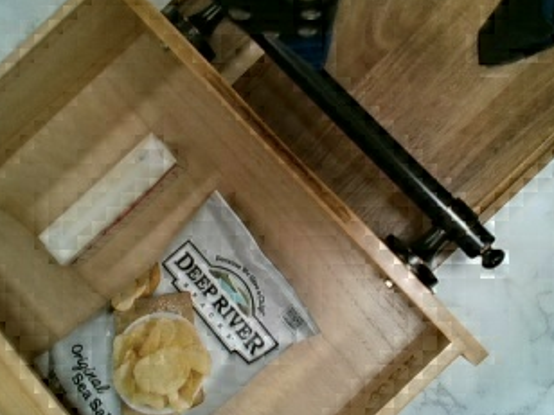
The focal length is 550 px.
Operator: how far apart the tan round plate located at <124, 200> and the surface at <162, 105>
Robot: There isn't a tan round plate in this view.
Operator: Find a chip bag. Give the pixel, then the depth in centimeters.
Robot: <184, 336>, 39.5 cm
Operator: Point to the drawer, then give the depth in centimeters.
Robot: <38, 106>, 43.9 cm
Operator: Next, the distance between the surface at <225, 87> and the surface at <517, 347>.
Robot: about 29.6 cm
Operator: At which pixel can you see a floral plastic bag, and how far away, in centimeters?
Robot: I can't tell, because I don't see any floral plastic bag.
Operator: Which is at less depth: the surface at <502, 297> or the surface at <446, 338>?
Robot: the surface at <446, 338>
